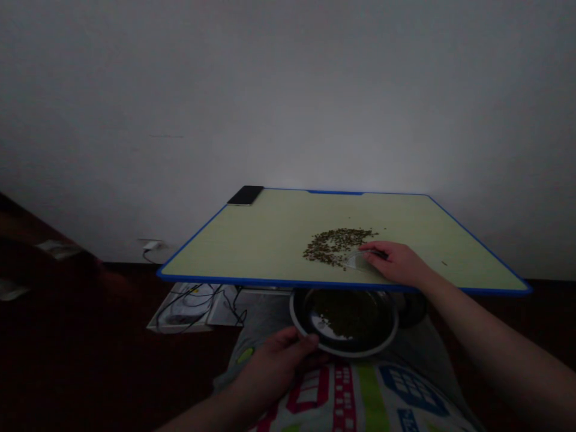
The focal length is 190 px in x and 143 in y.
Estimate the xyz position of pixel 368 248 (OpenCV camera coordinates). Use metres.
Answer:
(0.145, 0.079, 0.325)

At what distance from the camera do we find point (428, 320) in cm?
33.8

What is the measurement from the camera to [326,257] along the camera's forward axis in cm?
35.9

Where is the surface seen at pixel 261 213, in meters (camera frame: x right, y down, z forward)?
(-0.066, -0.009, 0.525)

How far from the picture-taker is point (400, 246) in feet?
0.965

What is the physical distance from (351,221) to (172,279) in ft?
1.305

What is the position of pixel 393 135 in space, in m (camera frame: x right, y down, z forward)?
(0.337, -0.344, 0.570)

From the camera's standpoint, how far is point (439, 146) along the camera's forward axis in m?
0.540

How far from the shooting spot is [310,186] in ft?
2.156

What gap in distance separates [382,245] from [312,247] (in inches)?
5.55

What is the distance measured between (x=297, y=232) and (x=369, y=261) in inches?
7.18

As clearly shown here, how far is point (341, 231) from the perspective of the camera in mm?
428

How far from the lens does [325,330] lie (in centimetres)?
30.8

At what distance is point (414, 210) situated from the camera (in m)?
0.501

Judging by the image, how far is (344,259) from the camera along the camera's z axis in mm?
353
